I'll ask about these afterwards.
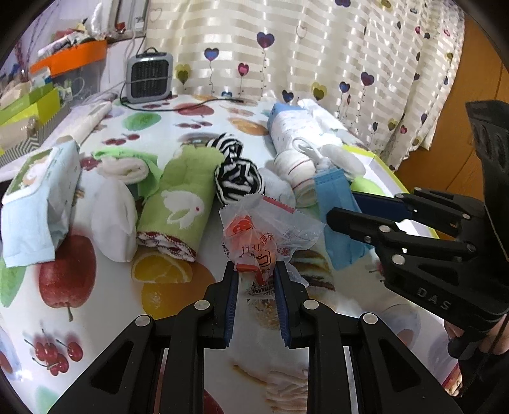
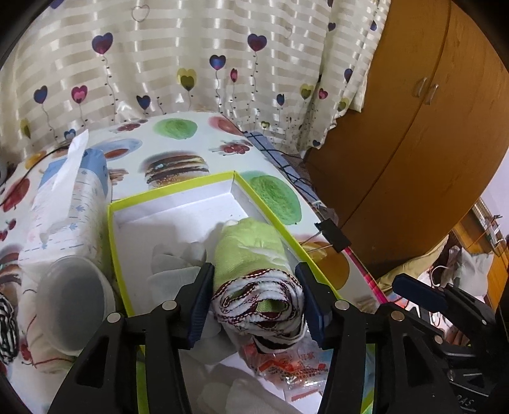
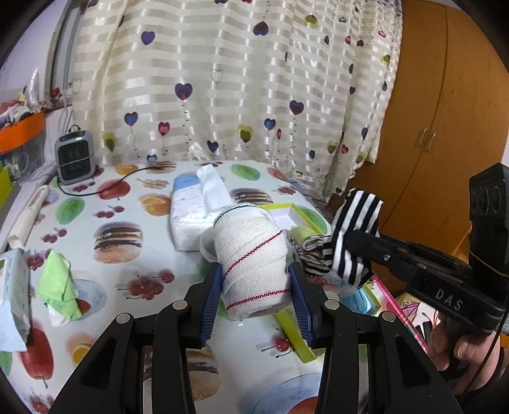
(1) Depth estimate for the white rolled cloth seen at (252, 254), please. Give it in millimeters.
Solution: 110 mm
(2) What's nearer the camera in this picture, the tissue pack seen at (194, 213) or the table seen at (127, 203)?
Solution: The tissue pack
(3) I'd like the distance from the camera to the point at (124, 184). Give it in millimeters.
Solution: 399 mm
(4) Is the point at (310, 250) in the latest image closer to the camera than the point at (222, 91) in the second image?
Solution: Yep
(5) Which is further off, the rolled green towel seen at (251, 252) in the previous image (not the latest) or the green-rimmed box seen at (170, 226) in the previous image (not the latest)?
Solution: The green-rimmed box
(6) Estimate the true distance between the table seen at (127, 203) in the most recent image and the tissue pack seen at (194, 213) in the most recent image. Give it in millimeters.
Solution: 198 mm
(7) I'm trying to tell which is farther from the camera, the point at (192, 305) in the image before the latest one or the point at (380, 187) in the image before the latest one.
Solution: The point at (380, 187) in the image before the latest one
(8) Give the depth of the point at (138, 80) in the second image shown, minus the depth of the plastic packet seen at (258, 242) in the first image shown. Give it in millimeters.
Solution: 242 mm
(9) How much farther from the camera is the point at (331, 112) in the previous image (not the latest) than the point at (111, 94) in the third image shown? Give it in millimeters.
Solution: 294 mm
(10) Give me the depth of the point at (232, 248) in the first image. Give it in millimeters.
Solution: 109 mm
